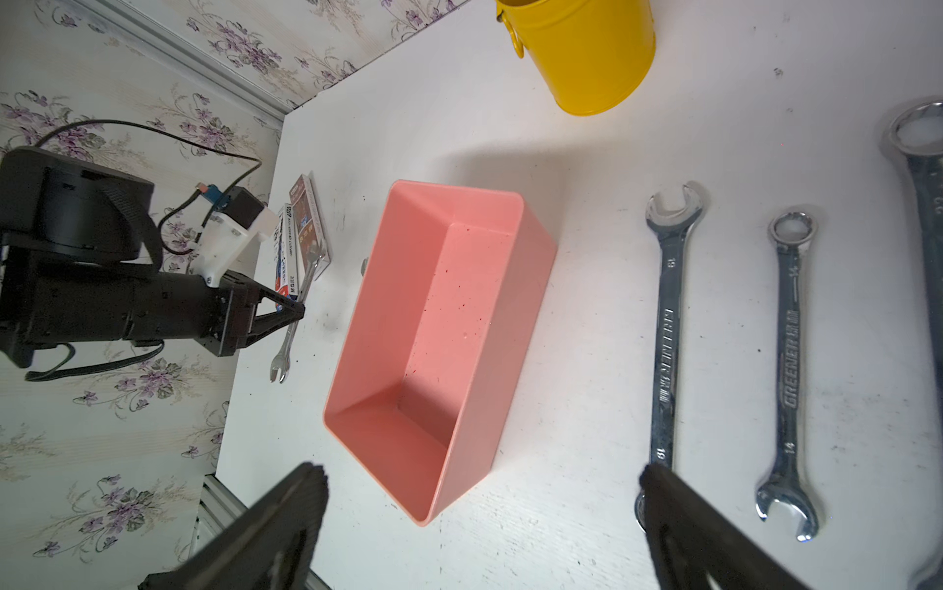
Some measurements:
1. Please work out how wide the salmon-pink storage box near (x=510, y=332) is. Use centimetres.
Approx. 16.8 centimetres.
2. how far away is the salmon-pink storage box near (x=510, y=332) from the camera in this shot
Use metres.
Approx. 0.264 metres.
